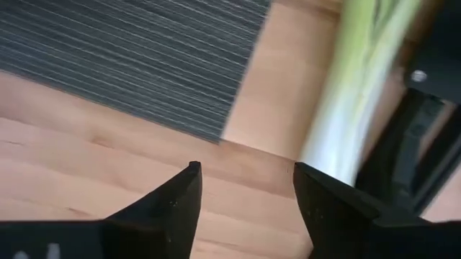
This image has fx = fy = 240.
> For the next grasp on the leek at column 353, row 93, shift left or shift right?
right
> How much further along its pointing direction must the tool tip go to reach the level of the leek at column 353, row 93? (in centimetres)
8.3 cm
